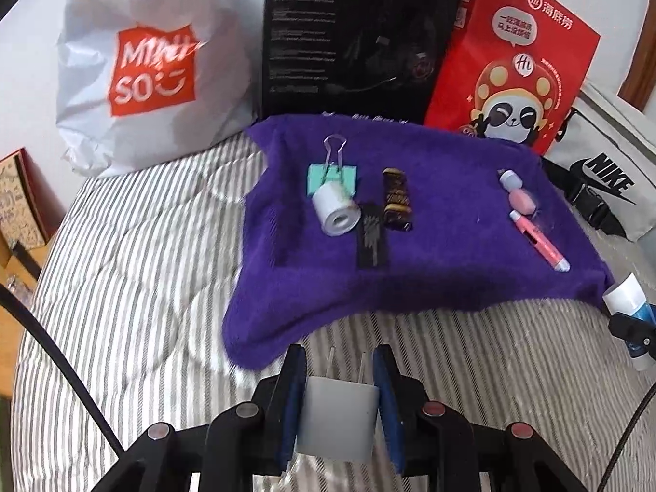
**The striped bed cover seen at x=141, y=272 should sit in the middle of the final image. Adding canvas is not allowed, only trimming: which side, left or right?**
Right

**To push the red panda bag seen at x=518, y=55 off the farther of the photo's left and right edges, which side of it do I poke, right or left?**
Right

